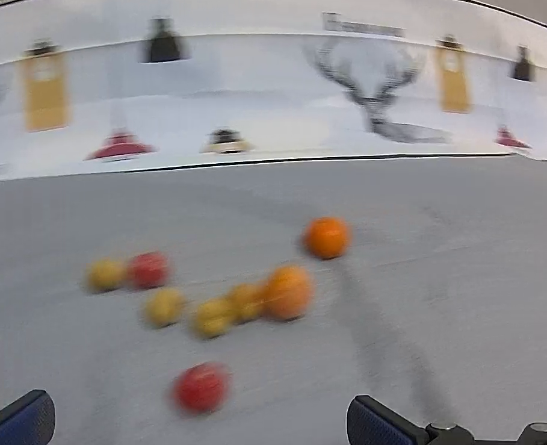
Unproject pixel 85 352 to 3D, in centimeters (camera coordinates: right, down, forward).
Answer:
(-13.4, 9.1, 29.2)

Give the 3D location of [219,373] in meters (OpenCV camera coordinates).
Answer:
(-0.032, 0.092, 0.264)

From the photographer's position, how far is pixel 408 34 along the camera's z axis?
65.8 cm

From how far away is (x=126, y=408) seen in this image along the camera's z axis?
0.26m

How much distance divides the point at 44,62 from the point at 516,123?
30.64 inches

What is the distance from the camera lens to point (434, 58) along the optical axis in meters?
0.68

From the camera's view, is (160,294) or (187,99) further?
(187,99)

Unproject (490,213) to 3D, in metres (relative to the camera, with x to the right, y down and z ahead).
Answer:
(0.257, -0.019, 0.490)

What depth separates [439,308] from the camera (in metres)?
0.35

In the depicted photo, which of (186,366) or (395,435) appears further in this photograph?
(186,366)

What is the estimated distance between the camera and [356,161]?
572mm

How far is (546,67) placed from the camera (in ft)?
2.37

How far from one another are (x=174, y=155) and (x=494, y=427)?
468 mm

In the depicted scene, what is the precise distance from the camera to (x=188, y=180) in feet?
1.66

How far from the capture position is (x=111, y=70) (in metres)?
0.57

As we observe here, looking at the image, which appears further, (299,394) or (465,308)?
(465,308)

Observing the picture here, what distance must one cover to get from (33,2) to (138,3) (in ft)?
0.49

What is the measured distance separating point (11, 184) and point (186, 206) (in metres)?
0.24

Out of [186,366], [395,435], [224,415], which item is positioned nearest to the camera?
[395,435]

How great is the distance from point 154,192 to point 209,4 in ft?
0.98

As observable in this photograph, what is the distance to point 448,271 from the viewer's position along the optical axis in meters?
0.39

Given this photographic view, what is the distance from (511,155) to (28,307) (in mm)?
695

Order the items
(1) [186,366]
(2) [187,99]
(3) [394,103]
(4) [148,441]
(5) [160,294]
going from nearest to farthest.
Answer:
(4) [148,441] → (1) [186,366] → (5) [160,294] → (2) [187,99] → (3) [394,103]
